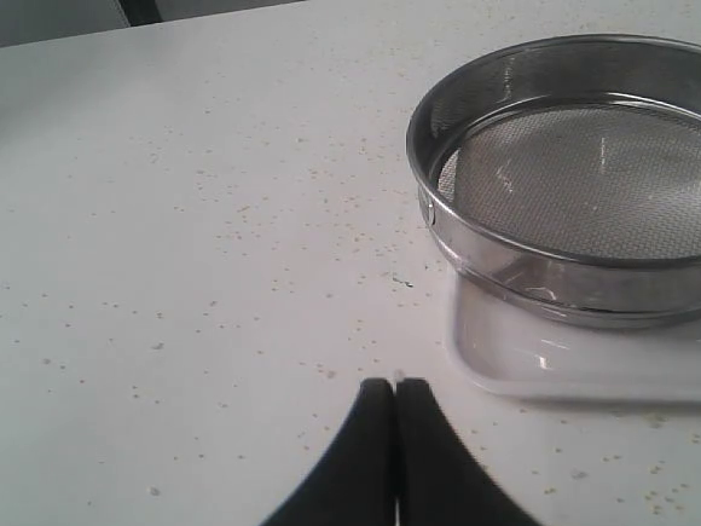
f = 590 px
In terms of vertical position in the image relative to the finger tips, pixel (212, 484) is further down.
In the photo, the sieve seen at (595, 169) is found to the right of the gripper.
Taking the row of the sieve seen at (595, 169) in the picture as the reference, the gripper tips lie below it.
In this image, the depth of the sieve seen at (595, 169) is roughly 344 millimeters.
